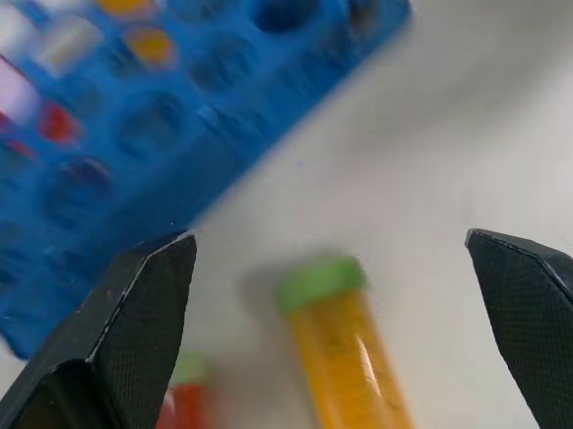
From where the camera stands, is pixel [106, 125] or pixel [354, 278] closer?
pixel [354, 278]
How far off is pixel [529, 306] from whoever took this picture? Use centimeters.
7.3 cm
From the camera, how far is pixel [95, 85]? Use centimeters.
17.1 cm
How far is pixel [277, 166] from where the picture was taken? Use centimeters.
18.5 cm
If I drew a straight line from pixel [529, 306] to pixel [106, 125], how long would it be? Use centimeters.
16.1 cm
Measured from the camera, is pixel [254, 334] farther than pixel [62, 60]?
no
